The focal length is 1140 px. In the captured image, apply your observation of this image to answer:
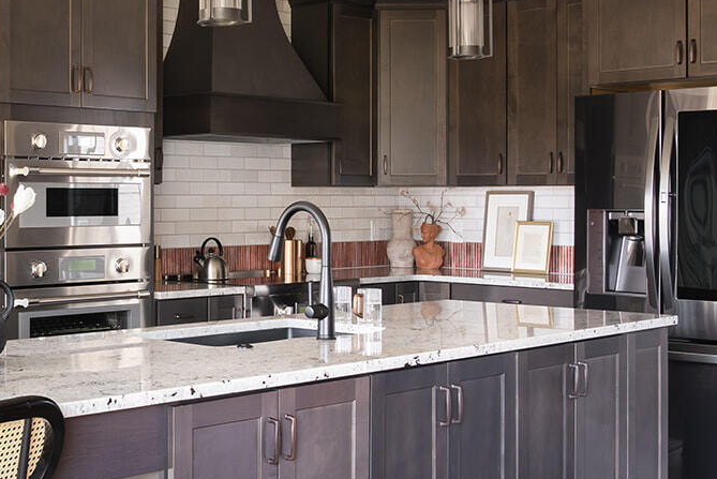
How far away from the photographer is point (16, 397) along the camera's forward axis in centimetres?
233

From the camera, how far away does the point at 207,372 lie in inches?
112

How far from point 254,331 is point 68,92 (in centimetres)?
176

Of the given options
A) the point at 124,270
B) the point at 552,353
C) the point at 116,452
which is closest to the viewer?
the point at 116,452

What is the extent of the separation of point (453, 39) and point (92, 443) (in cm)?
221

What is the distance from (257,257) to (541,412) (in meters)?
3.24

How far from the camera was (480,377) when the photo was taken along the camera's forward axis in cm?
359

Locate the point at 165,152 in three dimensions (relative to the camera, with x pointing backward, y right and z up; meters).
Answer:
(-6.26, -1.07, 0.48)

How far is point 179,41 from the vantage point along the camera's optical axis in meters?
6.08

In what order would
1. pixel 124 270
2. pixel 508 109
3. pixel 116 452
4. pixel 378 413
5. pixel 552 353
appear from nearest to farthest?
pixel 116 452
pixel 378 413
pixel 552 353
pixel 124 270
pixel 508 109

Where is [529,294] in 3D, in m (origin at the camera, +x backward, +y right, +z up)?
(-6.71, 0.95, -0.30)

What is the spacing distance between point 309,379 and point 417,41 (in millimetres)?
4428

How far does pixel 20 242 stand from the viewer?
4816 millimetres

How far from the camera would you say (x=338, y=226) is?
23.9 feet

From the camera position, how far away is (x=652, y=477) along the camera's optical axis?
4558 millimetres

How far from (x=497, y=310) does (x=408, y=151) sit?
259 cm

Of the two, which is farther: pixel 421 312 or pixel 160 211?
pixel 160 211

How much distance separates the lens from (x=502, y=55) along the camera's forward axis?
6891 millimetres

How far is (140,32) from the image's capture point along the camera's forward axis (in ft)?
17.4

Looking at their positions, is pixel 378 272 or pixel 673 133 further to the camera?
pixel 378 272

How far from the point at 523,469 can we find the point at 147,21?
9.11 ft

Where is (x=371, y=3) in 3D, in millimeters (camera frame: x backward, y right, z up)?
(-6962, 69, 1426)
